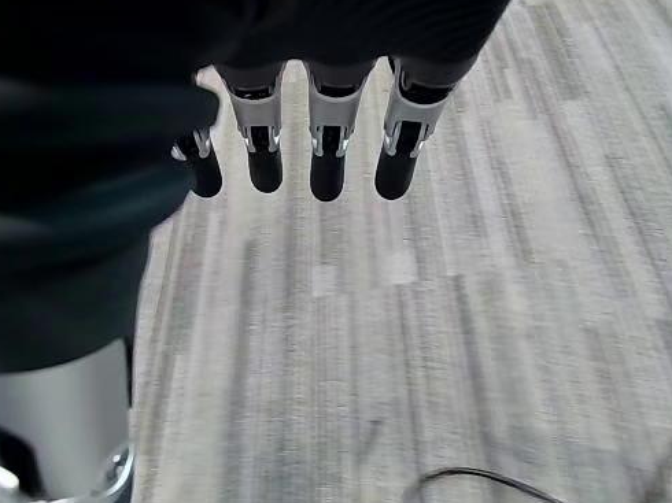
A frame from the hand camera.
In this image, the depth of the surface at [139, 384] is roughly 57.6 cm.
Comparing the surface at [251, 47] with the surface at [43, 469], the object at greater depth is the surface at [251, 47].
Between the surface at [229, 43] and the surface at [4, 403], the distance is 5.8 cm.
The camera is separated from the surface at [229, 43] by 6.3 cm.
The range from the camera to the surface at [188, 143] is 13.2 cm.
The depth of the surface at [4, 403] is 5.2 cm.
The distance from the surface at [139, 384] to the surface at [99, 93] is 62.0 cm.
